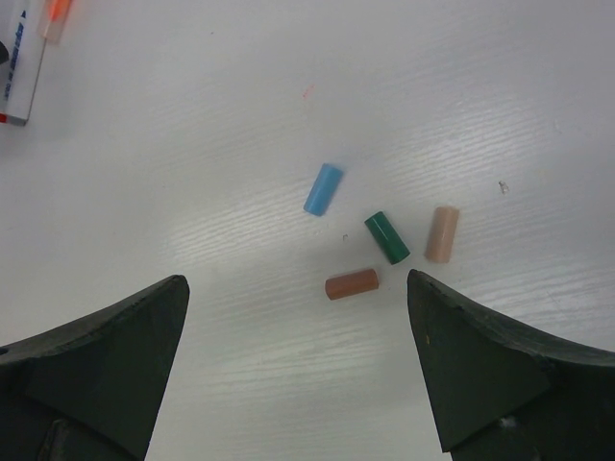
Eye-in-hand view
The length of the brown cap near (438, 250) is about three centimetres.
The 3D distance between the brown cap near (438, 250) and the blue cap near (330, 177) comes to seven centimetres.
